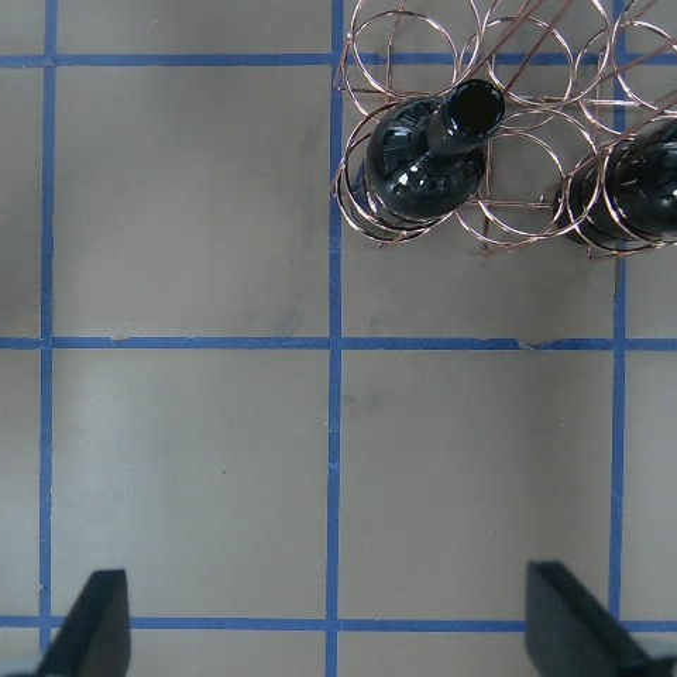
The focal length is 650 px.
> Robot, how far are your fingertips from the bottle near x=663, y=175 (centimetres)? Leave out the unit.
35.2
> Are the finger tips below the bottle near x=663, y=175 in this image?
yes
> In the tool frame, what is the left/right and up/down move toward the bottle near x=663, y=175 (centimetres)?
22.0 to the right, 13.4 up
